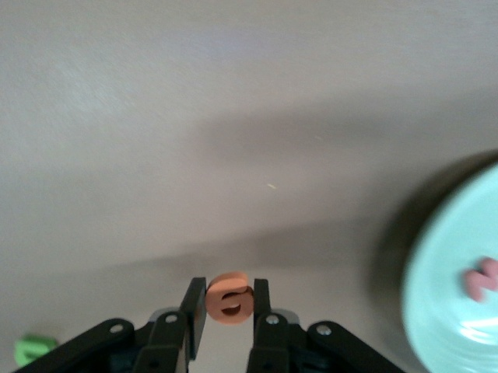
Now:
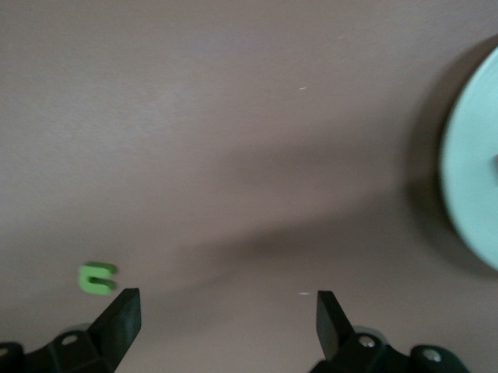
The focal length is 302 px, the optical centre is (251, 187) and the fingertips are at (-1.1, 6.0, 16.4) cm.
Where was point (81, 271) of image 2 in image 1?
[17, 346]
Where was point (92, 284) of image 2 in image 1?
[28, 359]
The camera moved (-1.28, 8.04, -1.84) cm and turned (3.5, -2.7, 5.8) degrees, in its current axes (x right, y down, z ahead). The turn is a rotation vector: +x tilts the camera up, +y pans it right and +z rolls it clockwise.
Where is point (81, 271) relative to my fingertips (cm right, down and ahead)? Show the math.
Same point in image 1: (17, 346)
Lens distortion: small
Without the rotation = (17, 346) rotated by (-3.5, 2.7, -5.8) degrees = (49, 387)
Shift in y = 387 - 271 = 116 px
Pixels from centre = 387 - 187 = 200 px
Depth = (focal length · move down - pixels from centre · move ahead) / shift = (302 · 8.04 - 200 · (-1.84)) / 116 = (2428.08 - (-368)) / 116 = 2796.08 / 116 = 24.1 cm
Right of the camera ≈ -13.7 cm
Down from the camera ≈ 6.8 cm
Offset = (right, down, depth) - fingertips = (-13.7, 6.8, 24.1) - (-1.1, 6.0, 16.4) = (-12.6, 0.8, 7.7) cm
Between the fingers? no
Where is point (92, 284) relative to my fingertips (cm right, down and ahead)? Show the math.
Same point in image 1: (28, 359)
Lens distortion: small
Without the rotation = (28, 359) rotated by (-3.5, 2.7, -5.8) degrees = (60, 400)
Shift in y = 400 - 284 = 116 px
Pixels from centre = 400 - 187 = 213 px
Depth = (focal length · move down - pixels from centre · move ahead) / shift = (302 · 8.04 - 213 · (-1.84)) / 116 = (2428.08 - (-391.92)) / 116 = 2820 / 116 = 24.3 cm
Right of the camera = (x - centre x) · depth / focal length = (92 - 251) · 24.3 / 302 = -12.8 cm
Down from the camera = (y - centre y) · depth / focal length = (284 - 187) · 24.3 / 302 = 7.8 cm
Offset = (right, down, depth) - fingertips = (-12.8, 7.8, 24.3) - (-1.1, 6.0, 16.4) = (-11.7, 1.8, 7.9) cm
Between the fingers? no
